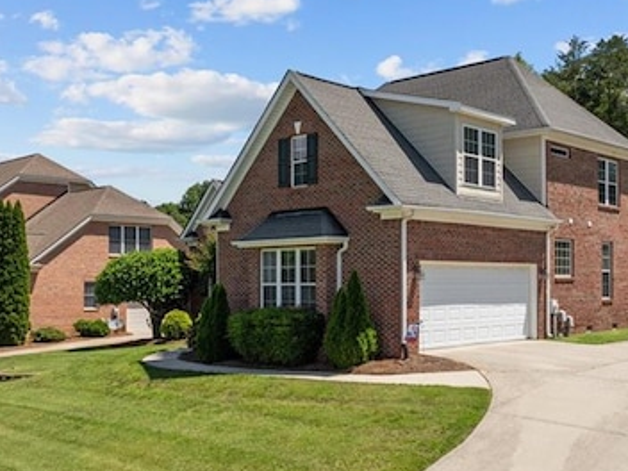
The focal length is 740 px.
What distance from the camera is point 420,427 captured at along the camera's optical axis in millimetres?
10946

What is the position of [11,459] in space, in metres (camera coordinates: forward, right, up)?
(12.52, -5.14, -3.81)

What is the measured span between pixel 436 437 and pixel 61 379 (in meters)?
11.6

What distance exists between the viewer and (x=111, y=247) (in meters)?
34.8

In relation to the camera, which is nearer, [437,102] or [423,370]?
[423,370]

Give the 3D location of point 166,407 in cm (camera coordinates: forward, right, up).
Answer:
(1420, -284, -333)

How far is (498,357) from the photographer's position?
54.3ft

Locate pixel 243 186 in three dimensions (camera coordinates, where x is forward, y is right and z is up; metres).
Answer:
(21.02, -1.98, 1.37)

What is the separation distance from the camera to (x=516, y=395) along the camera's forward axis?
40.5ft

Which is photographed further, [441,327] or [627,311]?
[627,311]

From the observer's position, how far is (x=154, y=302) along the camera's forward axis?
2718cm

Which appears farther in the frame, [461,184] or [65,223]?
[65,223]

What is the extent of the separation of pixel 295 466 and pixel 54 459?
4.53 meters

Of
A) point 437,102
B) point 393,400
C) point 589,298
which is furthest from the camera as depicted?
point 589,298

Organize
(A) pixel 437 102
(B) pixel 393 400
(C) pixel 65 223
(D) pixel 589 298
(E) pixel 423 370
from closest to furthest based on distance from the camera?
(B) pixel 393 400
(E) pixel 423 370
(A) pixel 437 102
(D) pixel 589 298
(C) pixel 65 223

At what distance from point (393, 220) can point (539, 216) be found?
19.1 ft

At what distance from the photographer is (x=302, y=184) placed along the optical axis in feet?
63.3

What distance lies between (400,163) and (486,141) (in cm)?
291

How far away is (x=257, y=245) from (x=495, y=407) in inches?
351

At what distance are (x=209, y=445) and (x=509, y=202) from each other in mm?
12011

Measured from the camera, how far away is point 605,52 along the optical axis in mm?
41252

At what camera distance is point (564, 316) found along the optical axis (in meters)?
21.6

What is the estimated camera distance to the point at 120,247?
1384 inches
